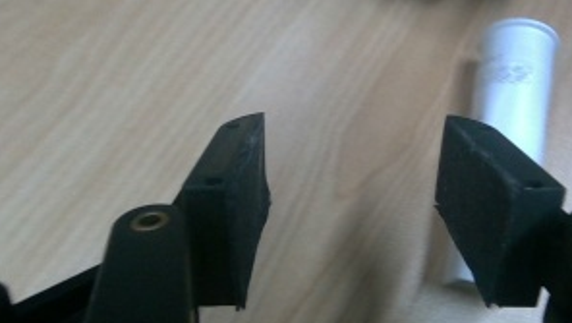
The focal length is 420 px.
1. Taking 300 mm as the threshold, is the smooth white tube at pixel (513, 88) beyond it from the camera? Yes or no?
No.
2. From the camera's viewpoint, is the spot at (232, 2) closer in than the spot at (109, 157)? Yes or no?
No.
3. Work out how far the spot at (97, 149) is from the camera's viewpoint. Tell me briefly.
Around 160 mm.
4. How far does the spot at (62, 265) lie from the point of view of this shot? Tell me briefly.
144 mm.
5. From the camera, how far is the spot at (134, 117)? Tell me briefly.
164 mm.
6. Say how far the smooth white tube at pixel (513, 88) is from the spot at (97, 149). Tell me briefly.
Roughly 147 mm in a straight line.
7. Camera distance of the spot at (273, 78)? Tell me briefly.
About 164 mm from the camera.
